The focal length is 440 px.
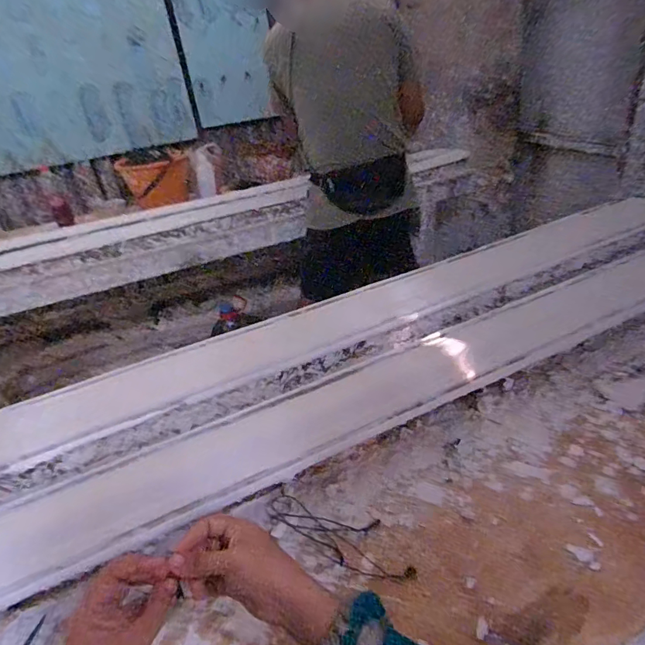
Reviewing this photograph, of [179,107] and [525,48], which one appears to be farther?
[179,107]

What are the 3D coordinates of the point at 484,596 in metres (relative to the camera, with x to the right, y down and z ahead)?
(0.160, 0.270, 0.428)

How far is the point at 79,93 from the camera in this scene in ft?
6.258

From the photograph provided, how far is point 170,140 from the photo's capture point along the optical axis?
85.16 inches

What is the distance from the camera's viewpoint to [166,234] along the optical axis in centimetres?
139.9

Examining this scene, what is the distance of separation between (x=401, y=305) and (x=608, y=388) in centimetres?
37.3

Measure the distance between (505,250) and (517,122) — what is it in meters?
1.284

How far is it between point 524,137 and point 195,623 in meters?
2.103

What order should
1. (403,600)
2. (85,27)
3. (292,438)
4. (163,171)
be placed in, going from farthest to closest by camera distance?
(85,27) → (163,171) → (292,438) → (403,600)

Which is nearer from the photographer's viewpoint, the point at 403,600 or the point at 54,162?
the point at 403,600

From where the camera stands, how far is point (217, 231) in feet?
4.781

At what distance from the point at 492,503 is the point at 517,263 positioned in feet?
1.874

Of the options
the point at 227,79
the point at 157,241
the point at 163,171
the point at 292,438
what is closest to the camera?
the point at 292,438

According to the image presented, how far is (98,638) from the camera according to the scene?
0.333 meters

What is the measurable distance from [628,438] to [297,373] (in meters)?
0.463

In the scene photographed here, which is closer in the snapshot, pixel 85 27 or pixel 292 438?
pixel 292 438

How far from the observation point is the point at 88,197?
6.858ft

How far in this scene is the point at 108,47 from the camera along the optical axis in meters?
1.900

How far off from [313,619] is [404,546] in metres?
0.159

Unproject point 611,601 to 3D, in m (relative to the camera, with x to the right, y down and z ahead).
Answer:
(0.268, 0.259, 0.403)

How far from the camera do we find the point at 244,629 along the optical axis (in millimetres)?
423

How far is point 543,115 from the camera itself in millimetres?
1806

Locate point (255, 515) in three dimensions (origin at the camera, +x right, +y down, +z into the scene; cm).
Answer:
(-8.1, 23.3, 52.3)
